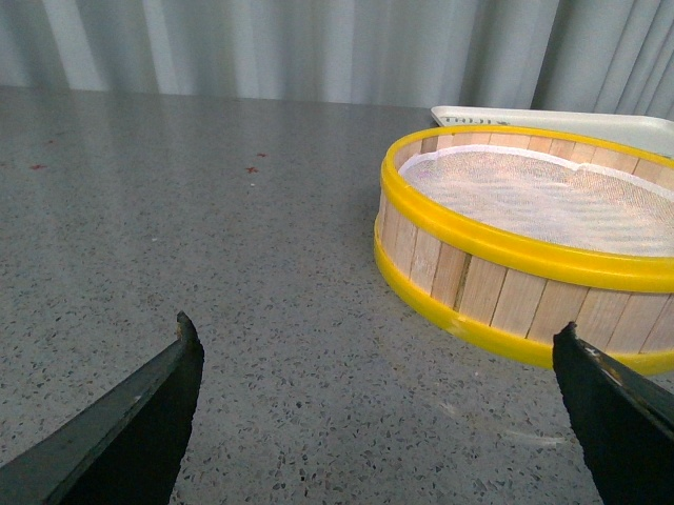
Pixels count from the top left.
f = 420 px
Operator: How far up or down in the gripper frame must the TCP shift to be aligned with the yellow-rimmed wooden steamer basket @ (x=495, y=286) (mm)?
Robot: 43 mm down
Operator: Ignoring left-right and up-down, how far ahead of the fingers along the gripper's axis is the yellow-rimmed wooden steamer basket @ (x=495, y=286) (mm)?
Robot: 91 mm
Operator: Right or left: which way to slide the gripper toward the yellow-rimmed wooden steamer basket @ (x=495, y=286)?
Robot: Right
